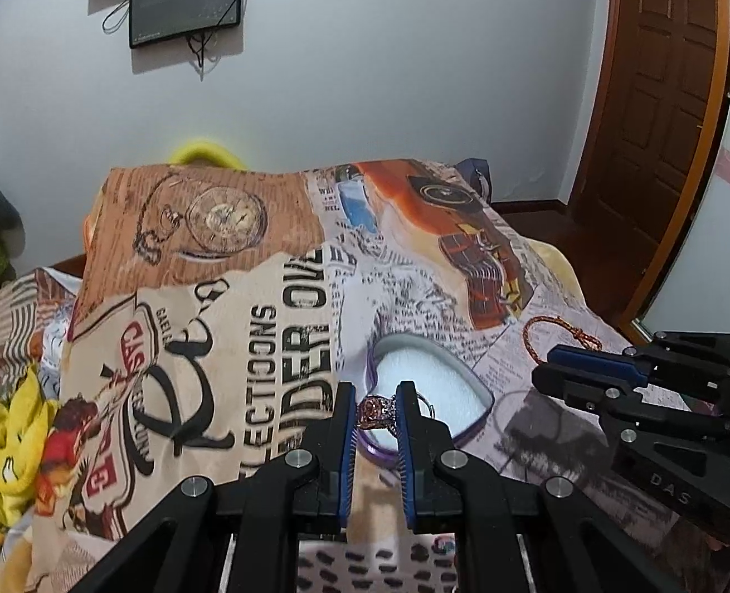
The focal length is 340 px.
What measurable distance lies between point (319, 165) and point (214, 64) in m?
0.61

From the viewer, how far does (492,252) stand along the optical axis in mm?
474

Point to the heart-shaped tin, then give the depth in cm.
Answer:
[436, 388], 24.7 cm

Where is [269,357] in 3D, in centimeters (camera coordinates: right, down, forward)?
(-7.9, 5.0, 27.3)

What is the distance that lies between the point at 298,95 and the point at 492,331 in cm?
118.8

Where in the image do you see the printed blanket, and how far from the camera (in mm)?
(244, 305), 302 mm

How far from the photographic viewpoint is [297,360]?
0.901ft

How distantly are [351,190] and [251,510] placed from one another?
2.211 ft

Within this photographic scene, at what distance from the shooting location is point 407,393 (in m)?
0.11

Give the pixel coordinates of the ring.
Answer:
(376, 412)

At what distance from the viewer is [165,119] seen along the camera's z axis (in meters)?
0.98

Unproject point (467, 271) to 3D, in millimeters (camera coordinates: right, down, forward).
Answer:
(128, -32, 416)

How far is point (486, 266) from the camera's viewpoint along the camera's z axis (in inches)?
17.09

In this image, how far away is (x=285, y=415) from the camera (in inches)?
8.96

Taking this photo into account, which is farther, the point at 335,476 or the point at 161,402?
the point at 161,402

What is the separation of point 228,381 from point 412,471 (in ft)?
0.69

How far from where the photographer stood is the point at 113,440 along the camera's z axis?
0.19 metres

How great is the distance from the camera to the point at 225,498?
65 millimetres

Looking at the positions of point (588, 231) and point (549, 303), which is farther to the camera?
point (588, 231)

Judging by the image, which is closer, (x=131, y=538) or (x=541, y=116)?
(x=131, y=538)
